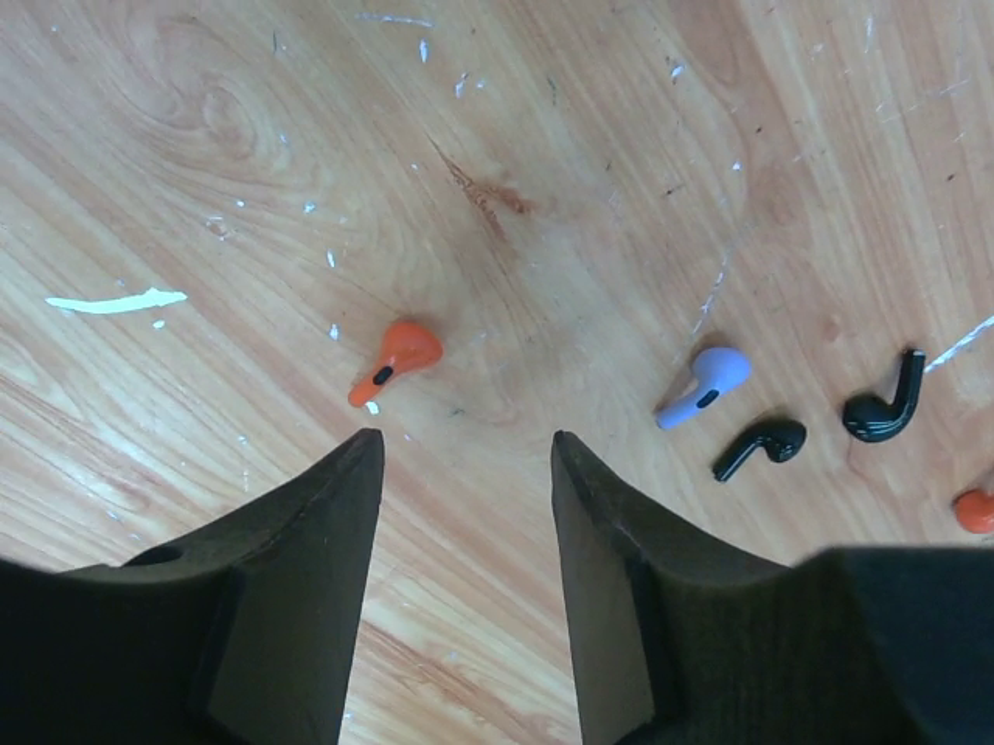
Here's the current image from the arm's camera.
Query: If objects in the photo were listed from top to bottom, which of the lilac earbud at (722, 368) or the small orange earbud at (974, 505) would come later?
Result: The small orange earbud.
Query: Does nudging the black earbud at (875, 419) toward the left edge of the picture mean closing in on the lilac earbud at (722, 368) sideways?
Result: Yes.
Query: If the photo is trimmed a little at a time from the bottom, which of the lilac earbud at (722, 368) or the small orange earbud at (974, 505) gets cut off first?
Result: The small orange earbud.
Query: Sweeping your eyes across the image from right to left, which do you reach first, the lilac earbud at (722, 368) or the small orange earbud at (974, 505)?
Result: The small orange earbud.
Query: If this photo were printed as a transparency, would the small orange earbud at (974, 505) appear on the right or left when viewed face-up?
Result: Right.
